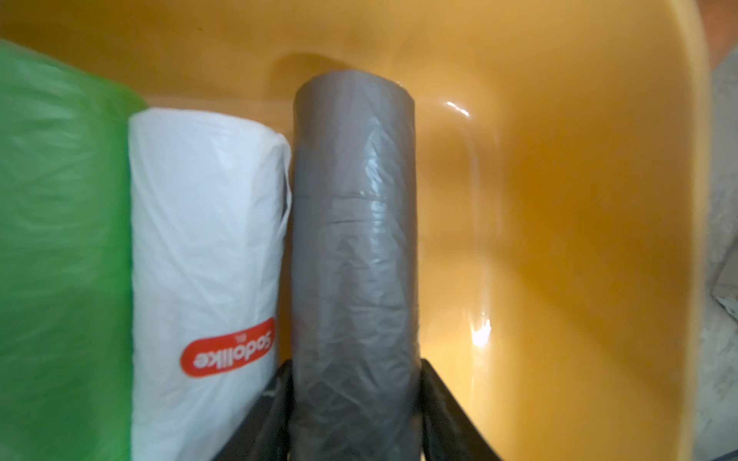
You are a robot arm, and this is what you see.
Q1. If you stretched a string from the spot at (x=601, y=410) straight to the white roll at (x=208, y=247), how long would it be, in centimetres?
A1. 15.7

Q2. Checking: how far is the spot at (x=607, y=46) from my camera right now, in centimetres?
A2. 8.1

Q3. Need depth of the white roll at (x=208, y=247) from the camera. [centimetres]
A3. 6.8

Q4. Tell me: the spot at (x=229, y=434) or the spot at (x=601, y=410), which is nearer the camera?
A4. spot at (x=229, y=434)

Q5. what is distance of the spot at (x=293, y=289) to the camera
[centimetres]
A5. 8.1

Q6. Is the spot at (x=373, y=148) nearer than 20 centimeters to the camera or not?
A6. yes

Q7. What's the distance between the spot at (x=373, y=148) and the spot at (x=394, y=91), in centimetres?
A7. 1.9

